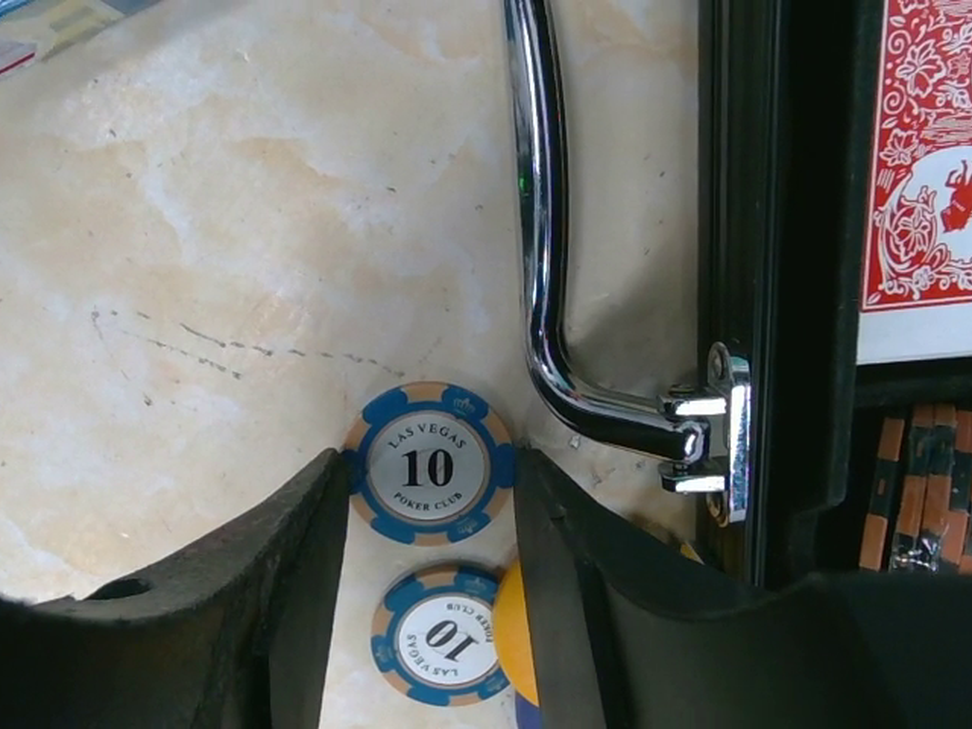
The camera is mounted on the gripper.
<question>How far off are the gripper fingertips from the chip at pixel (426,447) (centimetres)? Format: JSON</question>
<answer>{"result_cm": 0.4}</answer>
